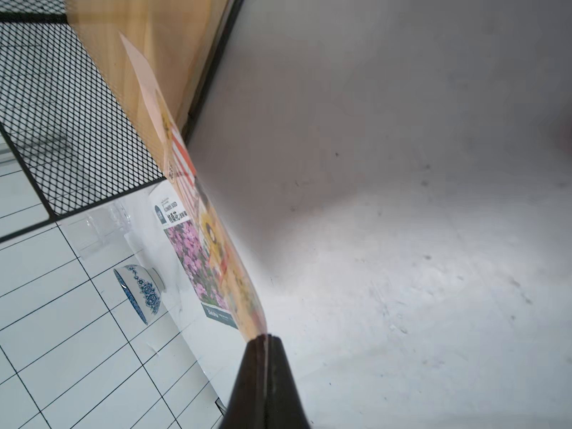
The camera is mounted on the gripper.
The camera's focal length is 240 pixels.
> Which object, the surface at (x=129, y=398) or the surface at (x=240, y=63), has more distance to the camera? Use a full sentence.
In this photo, of the surface at (x=129, y=398) and the surface at (x=240, y=63), the more distant one is the surface at (x=129, y=398).
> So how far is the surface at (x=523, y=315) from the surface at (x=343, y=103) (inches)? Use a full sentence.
The estimated distance from the surface at (x=343, y=103) to the surface at (x=523, y=315) is 3.7 inches.
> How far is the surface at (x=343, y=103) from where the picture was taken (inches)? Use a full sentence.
The surface at (x=343, y=103) appears at a camera distance of 3.8 inches.
